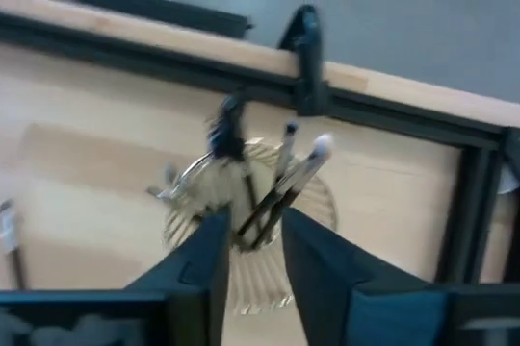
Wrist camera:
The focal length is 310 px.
### Where does the thin dark silver-tipped stick located at (7,214) sit, left or right, with respect to the gripper?
left

### how much further forward from the jaw tips to the thin dark silver-tipped stick located at (7,214)
(in inches) A rough figure will do.
4 inches

